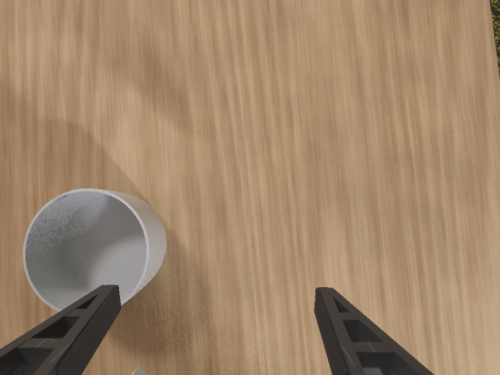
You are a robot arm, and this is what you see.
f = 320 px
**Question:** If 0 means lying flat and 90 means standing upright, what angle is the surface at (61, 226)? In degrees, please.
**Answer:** 86 degrees.

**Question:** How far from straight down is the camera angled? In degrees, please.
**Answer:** 3 degrees.

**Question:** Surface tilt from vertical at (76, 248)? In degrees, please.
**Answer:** 90 degrees.

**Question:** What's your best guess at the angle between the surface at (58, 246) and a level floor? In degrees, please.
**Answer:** 85 degrees.

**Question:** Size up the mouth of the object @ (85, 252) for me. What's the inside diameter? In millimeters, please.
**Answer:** 49mm.

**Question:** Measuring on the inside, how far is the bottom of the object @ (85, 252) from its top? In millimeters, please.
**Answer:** 24mm.

